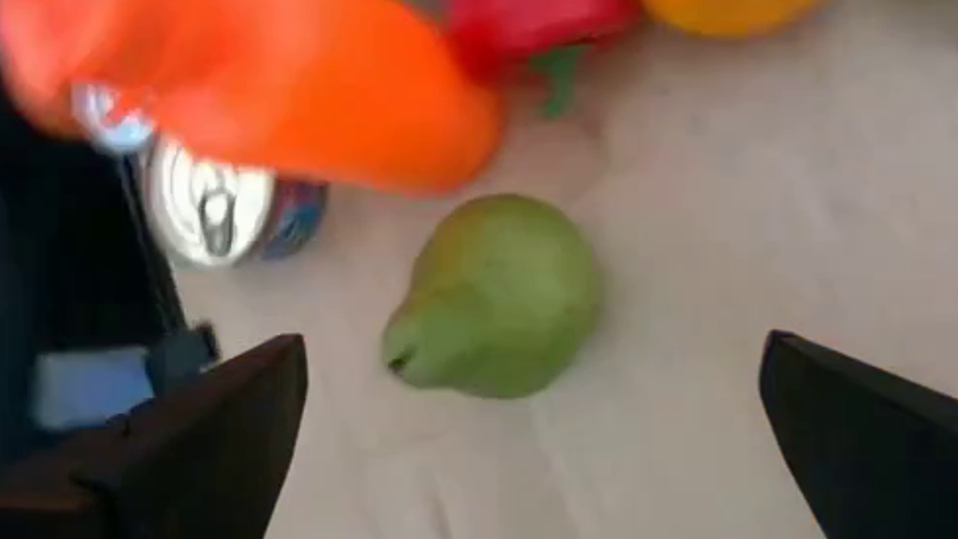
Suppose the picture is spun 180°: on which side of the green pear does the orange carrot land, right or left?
Right.

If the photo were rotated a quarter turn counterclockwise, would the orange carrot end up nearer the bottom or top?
Bottom.

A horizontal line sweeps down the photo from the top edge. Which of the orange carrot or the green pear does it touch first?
The orange carrot.

